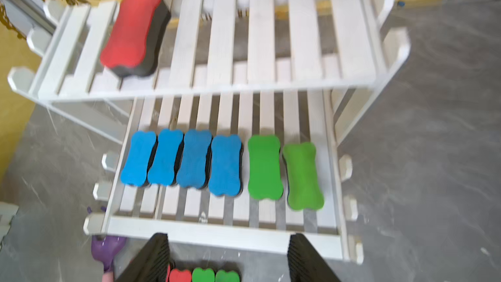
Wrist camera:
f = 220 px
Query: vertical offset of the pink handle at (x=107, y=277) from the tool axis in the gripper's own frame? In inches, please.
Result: Down 12.3 in
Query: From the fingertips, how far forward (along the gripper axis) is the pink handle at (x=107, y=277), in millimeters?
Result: ~164 mm
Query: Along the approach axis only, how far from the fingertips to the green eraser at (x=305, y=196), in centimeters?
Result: ~11.6 cm
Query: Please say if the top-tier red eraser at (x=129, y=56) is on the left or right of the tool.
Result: Left
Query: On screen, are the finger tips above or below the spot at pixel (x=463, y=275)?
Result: Above
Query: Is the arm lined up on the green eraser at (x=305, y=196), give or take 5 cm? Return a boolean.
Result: False
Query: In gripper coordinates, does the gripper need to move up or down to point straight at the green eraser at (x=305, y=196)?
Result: Down
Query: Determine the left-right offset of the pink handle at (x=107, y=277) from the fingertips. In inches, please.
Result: Left 8.1 in
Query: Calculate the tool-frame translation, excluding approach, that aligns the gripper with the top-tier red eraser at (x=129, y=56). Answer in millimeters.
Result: Left 73 mm and up 54 mm
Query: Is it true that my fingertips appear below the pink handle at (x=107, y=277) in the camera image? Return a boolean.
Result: False
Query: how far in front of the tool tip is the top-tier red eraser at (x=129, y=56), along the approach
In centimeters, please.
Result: ~10.6 cm
